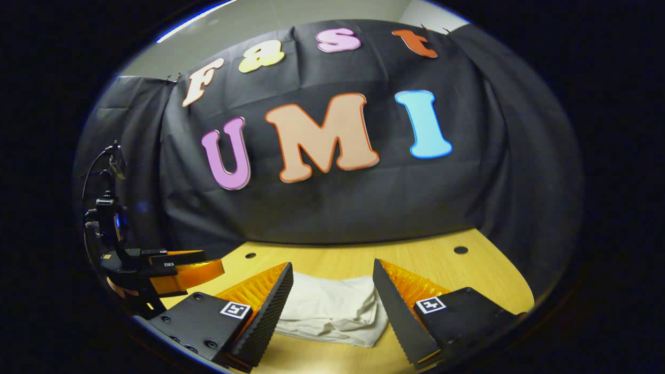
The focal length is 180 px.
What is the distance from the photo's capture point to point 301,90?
21.95 inches

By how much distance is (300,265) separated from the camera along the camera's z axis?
552 mm

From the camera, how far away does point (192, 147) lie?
2.137ft

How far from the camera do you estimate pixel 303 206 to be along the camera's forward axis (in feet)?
2.13

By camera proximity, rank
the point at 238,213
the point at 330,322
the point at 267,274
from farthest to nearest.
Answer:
the point at 238,213 → the point at 330,322 → the point at 267,274

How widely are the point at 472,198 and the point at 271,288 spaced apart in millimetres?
707

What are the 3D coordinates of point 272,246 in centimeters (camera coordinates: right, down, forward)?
(-27.8, 31.6, 72.0)

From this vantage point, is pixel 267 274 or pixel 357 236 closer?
pixel 267 274

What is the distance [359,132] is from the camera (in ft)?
1.87

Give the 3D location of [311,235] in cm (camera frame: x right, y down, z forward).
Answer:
(-8.7, 22.7, 67.6)

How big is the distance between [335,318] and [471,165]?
0.69 m

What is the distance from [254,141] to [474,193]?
0.89 metres

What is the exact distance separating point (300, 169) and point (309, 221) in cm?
23.1

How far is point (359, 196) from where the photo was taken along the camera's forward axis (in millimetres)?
602

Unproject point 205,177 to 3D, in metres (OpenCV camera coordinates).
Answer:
(-0.628, -0.061, 0.683)

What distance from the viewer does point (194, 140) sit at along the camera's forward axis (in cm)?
64.5

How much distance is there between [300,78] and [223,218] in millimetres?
816

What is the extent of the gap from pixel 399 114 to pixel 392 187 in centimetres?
30.0

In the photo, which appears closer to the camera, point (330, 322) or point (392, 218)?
point (330, 322)

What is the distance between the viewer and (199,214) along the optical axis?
2.393 feet

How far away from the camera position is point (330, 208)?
2.070ft

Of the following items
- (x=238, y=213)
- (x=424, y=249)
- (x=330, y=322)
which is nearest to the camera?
(x=330, y=322)

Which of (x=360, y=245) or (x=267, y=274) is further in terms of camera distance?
(x=360, y=245)
